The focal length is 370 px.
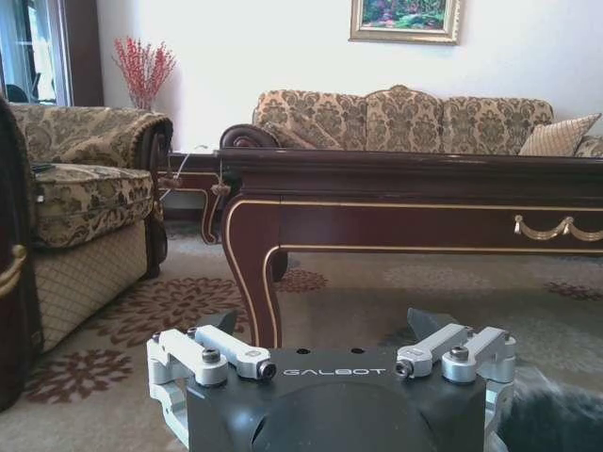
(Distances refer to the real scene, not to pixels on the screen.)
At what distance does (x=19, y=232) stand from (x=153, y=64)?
2.254m

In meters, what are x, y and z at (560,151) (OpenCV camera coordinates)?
(1.452, -0.450, 2.067)

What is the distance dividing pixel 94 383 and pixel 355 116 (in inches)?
84.74

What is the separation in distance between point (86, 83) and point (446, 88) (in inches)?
98.65

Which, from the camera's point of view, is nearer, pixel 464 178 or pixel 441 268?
pixel 464 178

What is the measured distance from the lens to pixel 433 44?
2658mm

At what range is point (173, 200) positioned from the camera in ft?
8.616

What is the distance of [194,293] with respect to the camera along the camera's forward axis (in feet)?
4.381

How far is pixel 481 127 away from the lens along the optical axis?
8.011ft

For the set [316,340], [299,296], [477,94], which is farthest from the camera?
[477,94]

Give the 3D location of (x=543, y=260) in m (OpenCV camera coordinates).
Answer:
(1.248, 0.153, 1.904)

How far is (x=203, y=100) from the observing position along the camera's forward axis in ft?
8.834

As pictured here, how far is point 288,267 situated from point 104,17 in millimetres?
2303

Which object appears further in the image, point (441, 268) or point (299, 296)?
point (441, 268)

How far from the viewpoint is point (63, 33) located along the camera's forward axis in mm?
2220

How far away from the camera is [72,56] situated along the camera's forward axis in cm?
227.5

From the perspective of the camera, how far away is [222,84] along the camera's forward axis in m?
2.676

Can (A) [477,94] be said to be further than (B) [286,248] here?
Yes

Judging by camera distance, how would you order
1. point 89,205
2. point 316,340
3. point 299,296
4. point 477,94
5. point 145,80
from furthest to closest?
point 477,94, point 145,80, point 299,296, point 316,340, point 89,205

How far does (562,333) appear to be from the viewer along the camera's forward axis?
3.550 ft

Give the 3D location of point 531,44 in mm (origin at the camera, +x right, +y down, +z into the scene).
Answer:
(1668, -1354, 2665)

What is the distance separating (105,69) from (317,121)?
1.589 m

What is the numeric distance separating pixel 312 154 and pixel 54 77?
7.653ft
